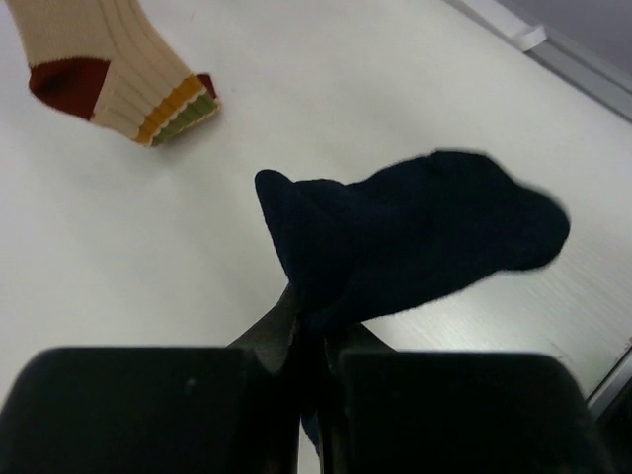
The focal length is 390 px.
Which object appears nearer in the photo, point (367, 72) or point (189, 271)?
point (189, 271)

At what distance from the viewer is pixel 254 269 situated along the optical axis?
31.3 centimetres

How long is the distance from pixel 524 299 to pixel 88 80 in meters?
0.34

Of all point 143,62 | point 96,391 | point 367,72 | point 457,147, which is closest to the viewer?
point 96,391

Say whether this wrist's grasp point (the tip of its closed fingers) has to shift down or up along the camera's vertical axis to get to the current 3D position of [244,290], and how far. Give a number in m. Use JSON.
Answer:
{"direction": "down", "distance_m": 0.023}

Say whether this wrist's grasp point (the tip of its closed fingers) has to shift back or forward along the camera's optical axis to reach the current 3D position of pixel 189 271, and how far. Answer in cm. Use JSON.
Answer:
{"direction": "forward", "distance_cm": 16.6}

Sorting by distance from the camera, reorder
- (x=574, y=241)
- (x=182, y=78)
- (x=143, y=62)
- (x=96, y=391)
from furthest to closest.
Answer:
(x=574, y=241) > (x=182, y=78) > (x=143, y=62) > (x=96, y=391)

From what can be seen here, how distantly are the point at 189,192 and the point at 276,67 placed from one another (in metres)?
0.16

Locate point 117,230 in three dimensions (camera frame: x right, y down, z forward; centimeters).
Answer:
(-17.2, -0.7, 33.1)

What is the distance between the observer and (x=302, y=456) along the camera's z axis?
260mm

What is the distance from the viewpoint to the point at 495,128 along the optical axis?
0.35 m

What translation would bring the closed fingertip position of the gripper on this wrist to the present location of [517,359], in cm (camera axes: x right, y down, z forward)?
(2.1, -0.8, -11.5)

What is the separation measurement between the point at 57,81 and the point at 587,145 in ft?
1.35

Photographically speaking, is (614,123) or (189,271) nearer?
(189,271)

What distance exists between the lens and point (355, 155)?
1.138ft

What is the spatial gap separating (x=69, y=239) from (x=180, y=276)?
10.8 centimetres

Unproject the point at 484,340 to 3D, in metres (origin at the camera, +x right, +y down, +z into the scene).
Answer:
(0.123, 0.074, 0.284)

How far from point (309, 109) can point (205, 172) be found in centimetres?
11.4

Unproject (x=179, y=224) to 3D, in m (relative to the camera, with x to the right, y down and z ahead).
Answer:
(-0.117, -0.012, 0.330)

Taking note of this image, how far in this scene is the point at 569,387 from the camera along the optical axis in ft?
0.11

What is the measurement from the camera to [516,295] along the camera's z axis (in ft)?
0.97

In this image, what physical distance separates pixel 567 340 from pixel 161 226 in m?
0.33

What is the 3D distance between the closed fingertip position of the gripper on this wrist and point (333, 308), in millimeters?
44

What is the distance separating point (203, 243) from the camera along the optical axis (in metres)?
0.32

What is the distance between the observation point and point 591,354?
0.28 metres

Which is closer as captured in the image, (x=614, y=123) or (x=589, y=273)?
(x=589, y=273)

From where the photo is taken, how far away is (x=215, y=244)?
1.057 feet
